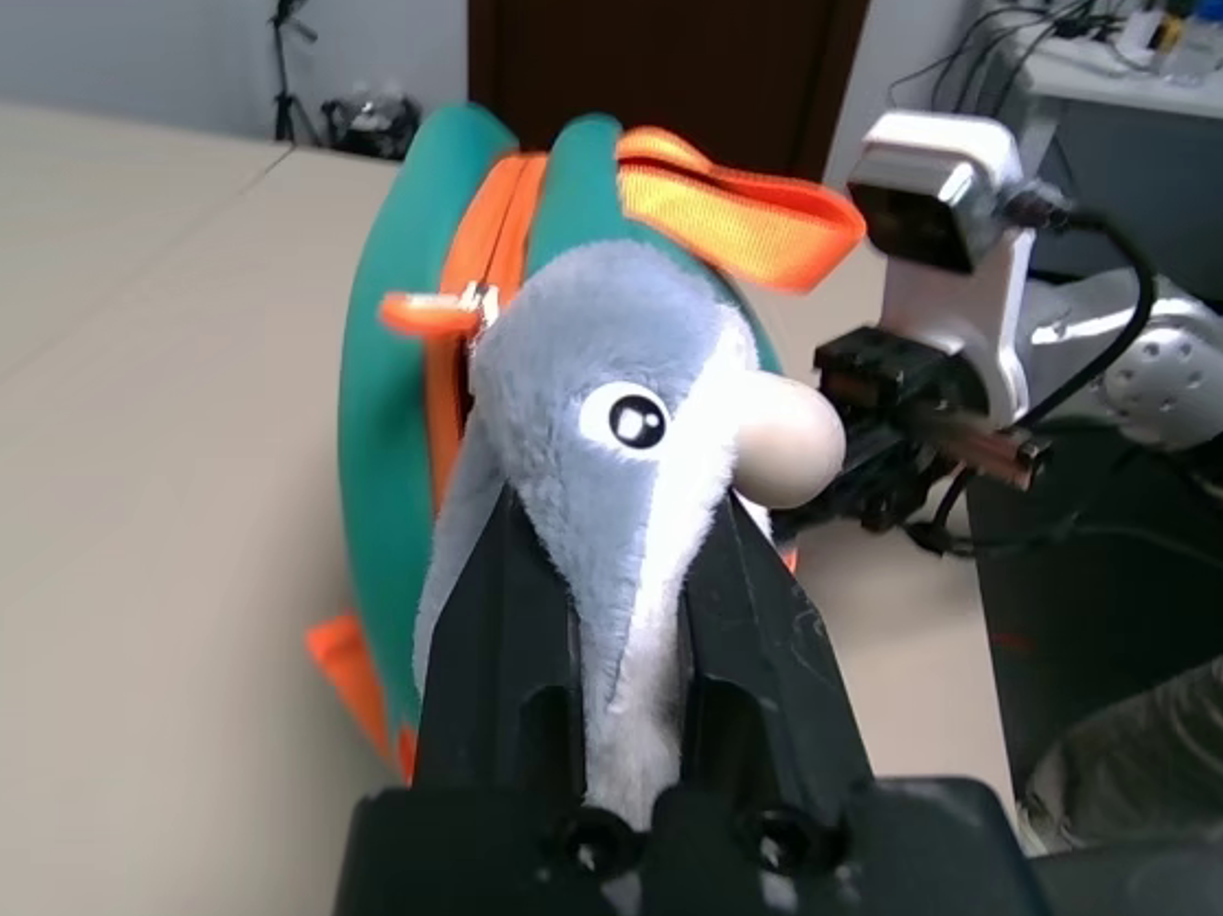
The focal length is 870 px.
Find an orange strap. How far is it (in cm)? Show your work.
Position in the image: (776, 233)
Endpoints: (619, 175), (844, 255)
Size in the image = √((844 - 619)² + (255 - 175)²) = 239 px
Real size ≈ 6.6 cm
Distance from the camera = focal length · real size / size in the image = 870 · 6.6 / 239 = 24.0 cm
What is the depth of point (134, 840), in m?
0.323
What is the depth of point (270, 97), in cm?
262.7
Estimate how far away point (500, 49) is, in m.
2.298
